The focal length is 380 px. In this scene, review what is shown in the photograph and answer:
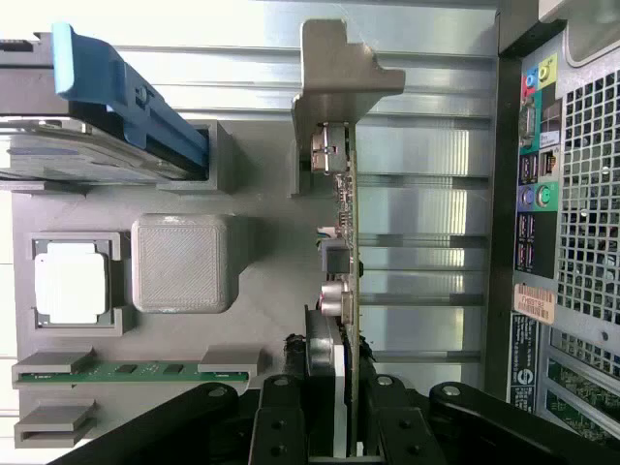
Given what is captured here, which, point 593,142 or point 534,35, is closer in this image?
point 593,142

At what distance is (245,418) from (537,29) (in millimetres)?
233

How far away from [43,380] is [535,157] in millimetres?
293

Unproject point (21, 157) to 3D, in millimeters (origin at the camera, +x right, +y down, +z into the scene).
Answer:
(-103, -29, 135)

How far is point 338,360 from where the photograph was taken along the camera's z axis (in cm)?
11.6

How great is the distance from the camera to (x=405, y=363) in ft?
0.722

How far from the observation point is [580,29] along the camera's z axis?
184 millimetres

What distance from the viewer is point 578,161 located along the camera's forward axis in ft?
0.600

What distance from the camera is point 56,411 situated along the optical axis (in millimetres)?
201

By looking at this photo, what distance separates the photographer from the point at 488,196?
0.219 meters

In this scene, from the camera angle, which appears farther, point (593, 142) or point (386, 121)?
point (386, 121)

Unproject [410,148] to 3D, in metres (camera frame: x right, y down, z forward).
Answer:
(0.057, -0.050, 0.215)

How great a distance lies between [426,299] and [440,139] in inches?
3.60

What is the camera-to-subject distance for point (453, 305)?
220 millimetres

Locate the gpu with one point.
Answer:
(352, 252)

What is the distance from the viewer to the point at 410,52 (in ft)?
0.695

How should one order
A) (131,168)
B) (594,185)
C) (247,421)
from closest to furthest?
1. (247,421)
2. (131,168)
3. (594,185)

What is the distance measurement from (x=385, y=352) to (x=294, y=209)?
97 mm
